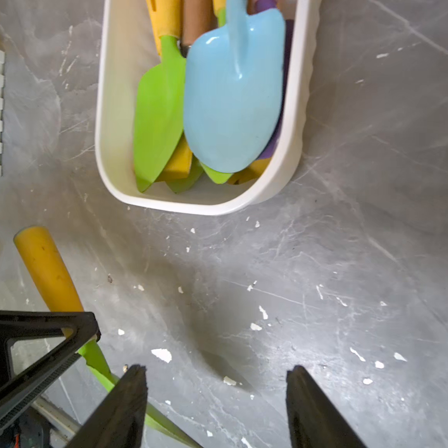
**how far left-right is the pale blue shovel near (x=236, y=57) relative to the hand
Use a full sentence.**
In the left-right direction, the pale blue shovel near (x=236, y=57) is displaced from the claw by 0.015 m right.

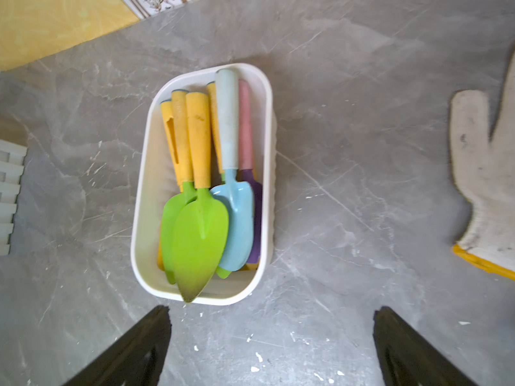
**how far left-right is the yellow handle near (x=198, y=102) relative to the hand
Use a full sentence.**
In the left-right direction, the yellow handle near (x=198, y=102) is displaced from the claw by 0.079 m left.

